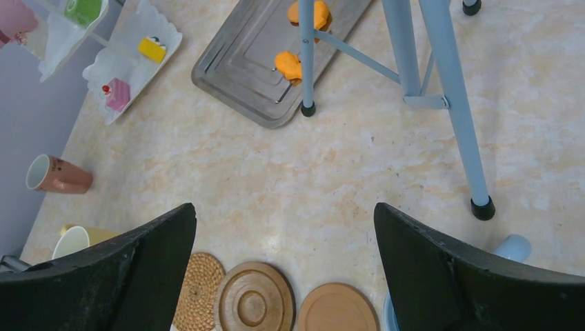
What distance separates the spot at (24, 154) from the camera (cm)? 68.3 cm
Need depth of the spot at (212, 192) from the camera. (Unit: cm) 46.0 cm
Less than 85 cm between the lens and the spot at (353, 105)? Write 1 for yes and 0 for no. 1
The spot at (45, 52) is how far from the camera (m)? 0.543 m
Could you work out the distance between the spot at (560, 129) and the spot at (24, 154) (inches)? 38.2 in
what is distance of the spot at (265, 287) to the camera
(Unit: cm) 36.4 cm
